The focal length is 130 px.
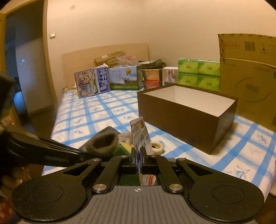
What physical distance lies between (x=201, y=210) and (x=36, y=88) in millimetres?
3144

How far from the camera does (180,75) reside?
72.0cm

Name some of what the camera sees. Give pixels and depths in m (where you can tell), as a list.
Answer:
- sock [103, 141]
- large cardboard carton [248, 77]
- white scrunchie [157, 146]: 0.359 m
- flat printed packet [140, 134]
- brown box [186, 120]: 0.355 m

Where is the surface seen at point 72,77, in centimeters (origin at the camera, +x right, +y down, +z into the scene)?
(-90.0, -56.9, 155.5)

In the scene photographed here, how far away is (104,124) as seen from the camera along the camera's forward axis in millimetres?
549

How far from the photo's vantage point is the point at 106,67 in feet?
3.341

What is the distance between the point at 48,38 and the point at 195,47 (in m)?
1.944

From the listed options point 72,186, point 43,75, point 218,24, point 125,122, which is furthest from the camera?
point 43,75

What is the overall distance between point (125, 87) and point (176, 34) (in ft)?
3.280

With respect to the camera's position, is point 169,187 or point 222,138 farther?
point 222,138

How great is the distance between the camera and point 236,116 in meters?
0.481

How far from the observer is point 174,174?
0.224ft

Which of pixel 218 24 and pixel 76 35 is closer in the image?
pixel 218 24

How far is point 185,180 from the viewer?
6.7 centimetres

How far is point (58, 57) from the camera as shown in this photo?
1.419 m

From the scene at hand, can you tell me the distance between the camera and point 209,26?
0.881 metres

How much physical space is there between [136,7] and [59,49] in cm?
140.3

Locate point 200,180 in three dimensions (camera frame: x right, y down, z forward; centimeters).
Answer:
(3.5, 3.4, 5.9)
